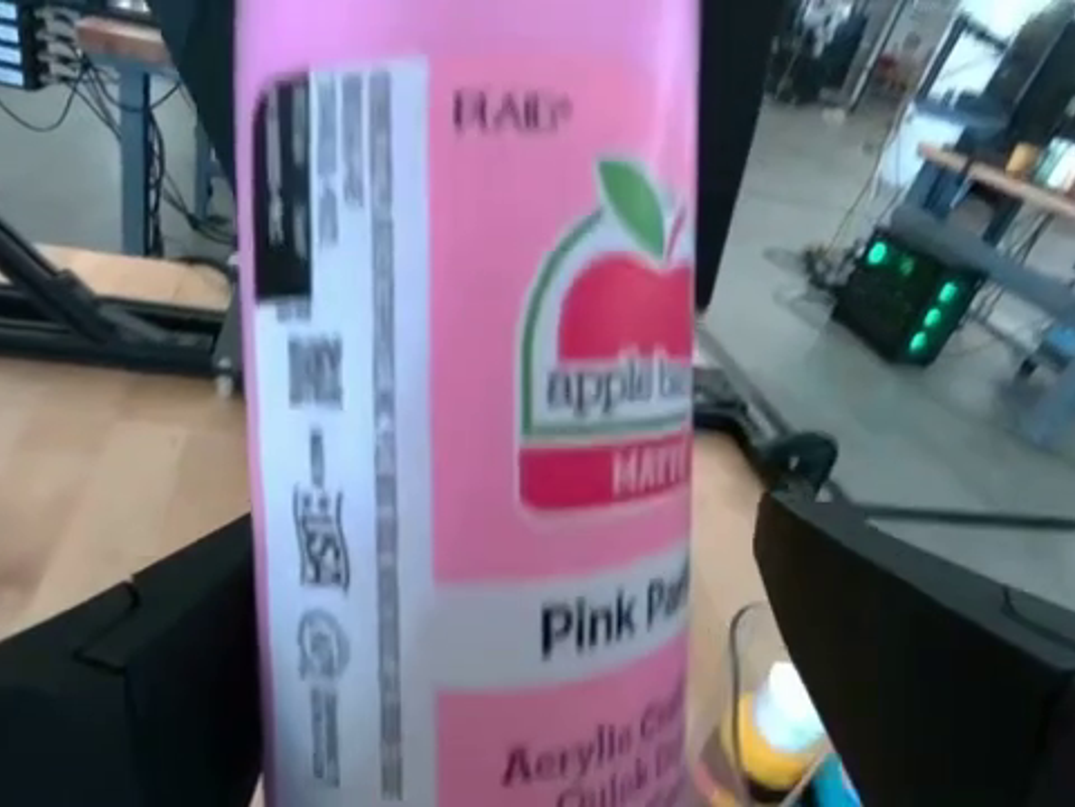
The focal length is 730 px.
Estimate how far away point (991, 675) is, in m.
0.06
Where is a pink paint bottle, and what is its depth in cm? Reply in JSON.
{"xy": [466, 131], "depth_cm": 5.9}
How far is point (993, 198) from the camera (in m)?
3.39
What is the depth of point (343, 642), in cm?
6.4
